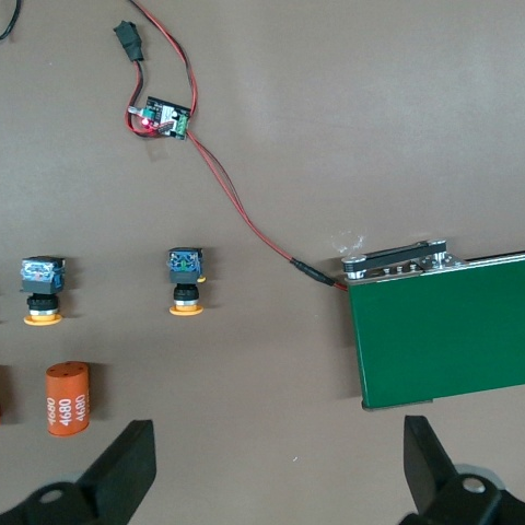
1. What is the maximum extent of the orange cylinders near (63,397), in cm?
Around 8.8 cm long.
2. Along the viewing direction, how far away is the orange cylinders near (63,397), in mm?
The orange cylinders near (63,397) sits about 503 mm away.
